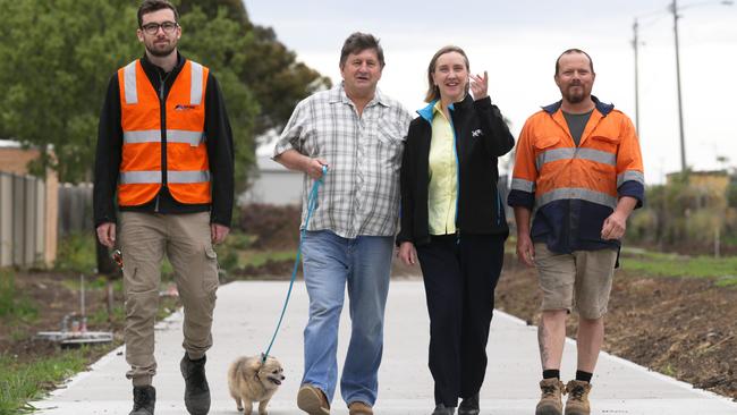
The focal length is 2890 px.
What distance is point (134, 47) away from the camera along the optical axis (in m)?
52.5

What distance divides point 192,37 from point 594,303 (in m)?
44.4

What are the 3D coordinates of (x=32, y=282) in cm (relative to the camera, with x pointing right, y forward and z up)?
(-554, 4763, -124)

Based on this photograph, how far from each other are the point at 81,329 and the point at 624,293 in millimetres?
9486

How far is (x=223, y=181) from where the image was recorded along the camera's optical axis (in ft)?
53.2

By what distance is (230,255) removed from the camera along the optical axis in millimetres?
60881

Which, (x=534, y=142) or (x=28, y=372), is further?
(x=28, y=372)

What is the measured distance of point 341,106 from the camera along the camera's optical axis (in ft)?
54.5

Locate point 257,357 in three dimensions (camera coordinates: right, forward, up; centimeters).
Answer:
(-68, 1774, -92)

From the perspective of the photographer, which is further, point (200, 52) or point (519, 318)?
point (200, 52)

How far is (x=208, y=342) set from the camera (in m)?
16.9

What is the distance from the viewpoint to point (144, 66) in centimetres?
1613

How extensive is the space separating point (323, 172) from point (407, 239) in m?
0.61

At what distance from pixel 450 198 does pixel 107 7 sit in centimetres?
3753

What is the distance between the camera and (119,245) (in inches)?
639

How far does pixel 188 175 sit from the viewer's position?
1607 cm

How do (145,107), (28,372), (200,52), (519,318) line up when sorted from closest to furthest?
(145,107) < (28,372) < (519,318) < (200,52)

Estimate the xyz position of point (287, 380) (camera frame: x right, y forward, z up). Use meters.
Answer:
(-0.60, 21.45, -1.28)

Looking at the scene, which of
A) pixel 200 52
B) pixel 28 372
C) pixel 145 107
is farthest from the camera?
pixel 200 52

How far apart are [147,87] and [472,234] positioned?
2023mm

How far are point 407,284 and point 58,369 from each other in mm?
30937

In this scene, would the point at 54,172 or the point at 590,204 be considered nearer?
the point at 590,204

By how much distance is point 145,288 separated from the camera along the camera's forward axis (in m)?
15.9
